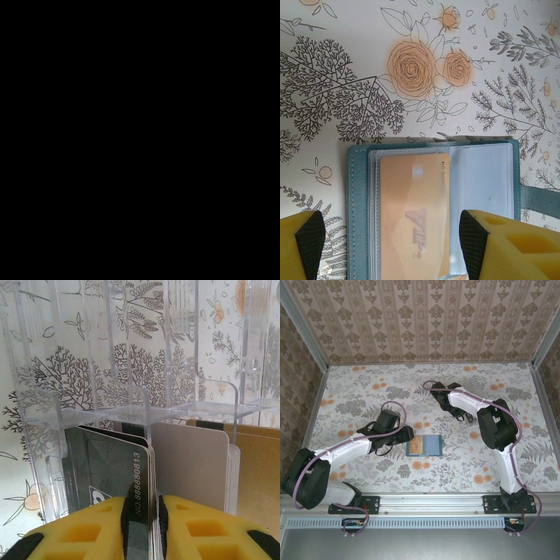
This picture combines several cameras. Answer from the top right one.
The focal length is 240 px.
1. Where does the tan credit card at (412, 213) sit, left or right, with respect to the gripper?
Right, judging by the image.
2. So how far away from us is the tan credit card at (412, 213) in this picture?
The tan credit card at (412, 213) sits about 6.0 inches away.
